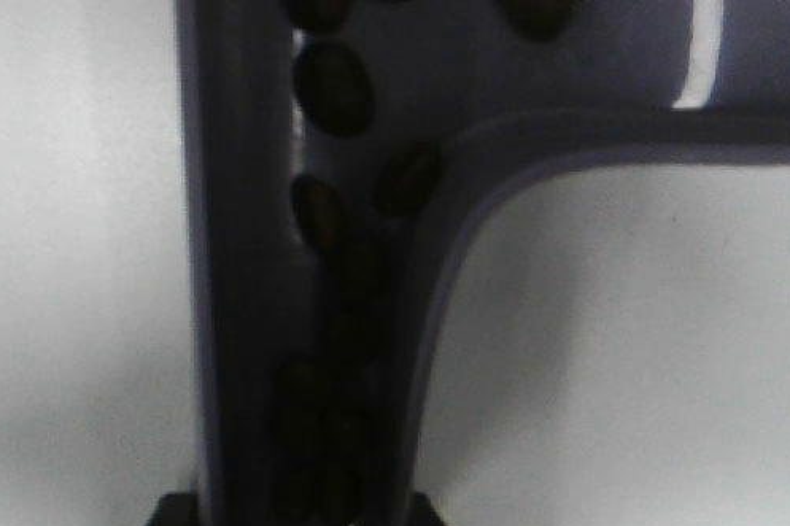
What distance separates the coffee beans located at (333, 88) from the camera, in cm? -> 10.6 cm.
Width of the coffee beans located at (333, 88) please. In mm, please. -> 11 mm.
